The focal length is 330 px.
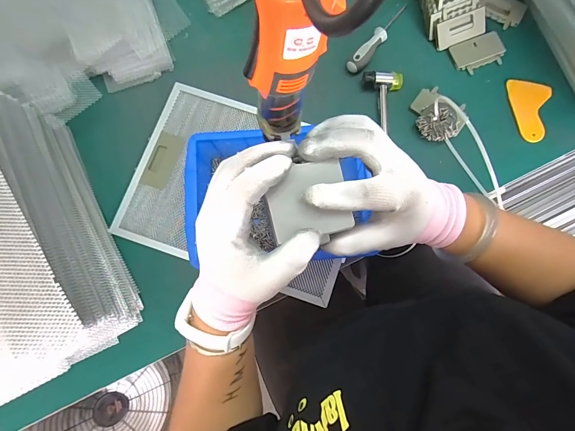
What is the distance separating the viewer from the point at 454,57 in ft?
1.678

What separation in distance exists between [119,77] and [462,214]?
536mm

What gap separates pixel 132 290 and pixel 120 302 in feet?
0.090

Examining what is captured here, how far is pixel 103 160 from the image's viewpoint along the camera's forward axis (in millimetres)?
529

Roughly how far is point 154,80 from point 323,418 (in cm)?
53.6

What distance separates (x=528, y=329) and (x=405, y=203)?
139mm

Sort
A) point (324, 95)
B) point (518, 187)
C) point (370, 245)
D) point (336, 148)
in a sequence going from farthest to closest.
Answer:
1. point (518, 187)
2. point (324, 95)
3. point (370, 245)
4. point (336, 148)

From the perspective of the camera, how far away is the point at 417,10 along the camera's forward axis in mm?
525

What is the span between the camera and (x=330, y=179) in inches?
9.65

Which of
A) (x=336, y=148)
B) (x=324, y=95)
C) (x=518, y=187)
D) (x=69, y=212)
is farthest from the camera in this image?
(x=518, y=187)

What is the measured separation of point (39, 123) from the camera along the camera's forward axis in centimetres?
49.9

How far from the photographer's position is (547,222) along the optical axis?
2.888 feet

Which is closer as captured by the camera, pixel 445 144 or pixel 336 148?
pixel 336 148

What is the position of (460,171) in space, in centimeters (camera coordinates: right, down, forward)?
(27.1, -6.8, 48.5)

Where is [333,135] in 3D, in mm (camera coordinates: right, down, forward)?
(34, -58, 234)

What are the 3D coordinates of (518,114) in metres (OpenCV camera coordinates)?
(0.368, -0.160, 0.488)

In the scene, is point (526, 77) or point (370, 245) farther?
point (526, 77)

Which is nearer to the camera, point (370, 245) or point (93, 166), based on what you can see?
point (370, 245)

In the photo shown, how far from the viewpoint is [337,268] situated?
18.47 inches

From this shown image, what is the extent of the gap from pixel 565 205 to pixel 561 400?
0.877m

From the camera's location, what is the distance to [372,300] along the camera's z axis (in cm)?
66.3

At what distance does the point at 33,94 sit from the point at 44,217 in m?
0.230

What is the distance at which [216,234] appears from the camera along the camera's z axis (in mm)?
244
